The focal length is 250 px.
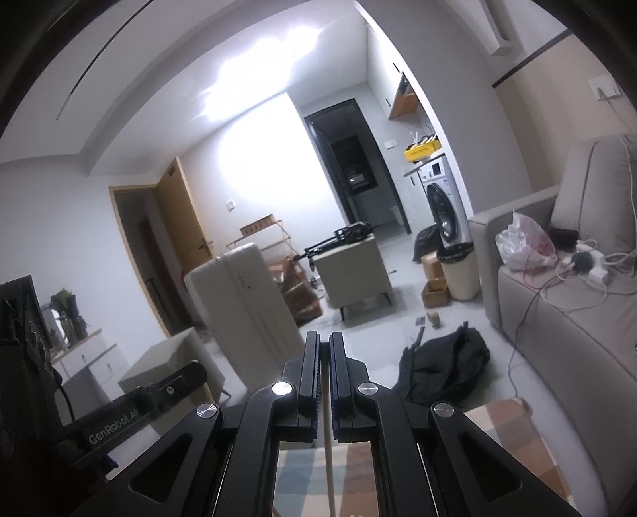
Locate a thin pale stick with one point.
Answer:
(329,465)

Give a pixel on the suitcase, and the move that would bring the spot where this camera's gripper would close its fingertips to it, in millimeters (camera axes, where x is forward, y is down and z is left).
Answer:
(243,302), offset (700, 57, 291)

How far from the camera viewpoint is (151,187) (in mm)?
2493

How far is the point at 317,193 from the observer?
2.553 meters

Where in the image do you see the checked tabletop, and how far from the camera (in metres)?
(498, 434), 0.249 metres

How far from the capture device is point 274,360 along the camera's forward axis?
885 millimetres

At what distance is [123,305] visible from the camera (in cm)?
174.0

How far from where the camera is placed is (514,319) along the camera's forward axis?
0.661 metres

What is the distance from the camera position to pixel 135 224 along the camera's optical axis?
3.116 metres

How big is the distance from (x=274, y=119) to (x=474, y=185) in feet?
7.433

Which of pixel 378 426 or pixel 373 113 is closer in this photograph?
pixel 378 426

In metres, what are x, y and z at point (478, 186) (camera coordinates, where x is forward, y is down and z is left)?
(1.147, -0.517, -0.877)

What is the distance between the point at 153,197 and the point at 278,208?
1.951 m

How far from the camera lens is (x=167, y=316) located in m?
3.337

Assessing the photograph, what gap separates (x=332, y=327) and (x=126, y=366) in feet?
5.247

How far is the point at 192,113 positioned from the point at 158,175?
1292 millimetres

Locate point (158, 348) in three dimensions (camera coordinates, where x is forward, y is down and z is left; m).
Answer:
(1.019, 0.377, 0.868)

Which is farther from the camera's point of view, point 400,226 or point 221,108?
point 400,226

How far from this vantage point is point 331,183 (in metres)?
2.584

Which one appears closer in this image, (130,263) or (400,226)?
(130,263)
